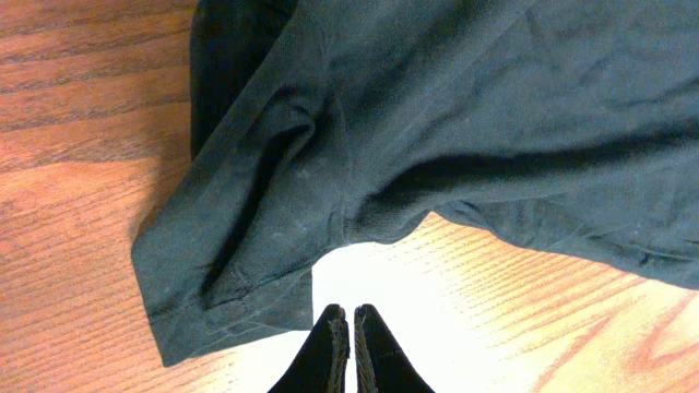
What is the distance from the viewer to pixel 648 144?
205mm

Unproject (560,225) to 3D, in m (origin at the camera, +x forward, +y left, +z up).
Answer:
(0.201, -0.119, -0.016)

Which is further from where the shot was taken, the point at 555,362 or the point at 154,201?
the point at 555,362

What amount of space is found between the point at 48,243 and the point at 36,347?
0.045m

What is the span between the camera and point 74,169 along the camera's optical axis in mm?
141

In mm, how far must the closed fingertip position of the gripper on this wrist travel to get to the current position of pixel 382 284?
88

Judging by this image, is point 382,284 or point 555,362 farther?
point 555,362

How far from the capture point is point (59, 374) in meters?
0.150

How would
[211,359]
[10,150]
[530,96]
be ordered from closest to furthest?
[10,150] → [211,359] → [530,96]

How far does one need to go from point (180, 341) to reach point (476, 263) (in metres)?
0.152

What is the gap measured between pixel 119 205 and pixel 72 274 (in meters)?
0.035

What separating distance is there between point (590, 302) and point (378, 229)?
0.151 metres

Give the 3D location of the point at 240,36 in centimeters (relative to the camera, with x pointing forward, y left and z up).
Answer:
(14.8, 4.7, 6.7)

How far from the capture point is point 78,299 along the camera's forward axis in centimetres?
14.8

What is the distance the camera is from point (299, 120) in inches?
6.11

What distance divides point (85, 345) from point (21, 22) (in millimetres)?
130

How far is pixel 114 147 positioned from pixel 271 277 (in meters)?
0.084

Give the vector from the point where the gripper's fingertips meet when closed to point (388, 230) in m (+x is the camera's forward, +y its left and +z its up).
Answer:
(0.077, -0.018, 0.017)

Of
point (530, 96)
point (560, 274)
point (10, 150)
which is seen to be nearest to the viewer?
point (10, 150)

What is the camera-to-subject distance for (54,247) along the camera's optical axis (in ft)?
0.469

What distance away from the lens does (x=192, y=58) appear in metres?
0.145

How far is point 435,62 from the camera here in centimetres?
16.6

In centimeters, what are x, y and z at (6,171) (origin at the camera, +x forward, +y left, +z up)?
(13.5, 13.3, 1.0)

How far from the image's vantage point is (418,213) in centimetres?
17.4

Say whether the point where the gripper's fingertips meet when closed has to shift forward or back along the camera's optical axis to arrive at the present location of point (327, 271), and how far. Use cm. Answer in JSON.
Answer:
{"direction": "forward", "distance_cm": 7.8}

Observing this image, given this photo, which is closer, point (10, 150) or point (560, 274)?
point (10, 150)

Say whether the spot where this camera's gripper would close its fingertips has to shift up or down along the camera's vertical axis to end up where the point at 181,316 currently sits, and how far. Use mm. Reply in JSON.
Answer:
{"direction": "down", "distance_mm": 19}
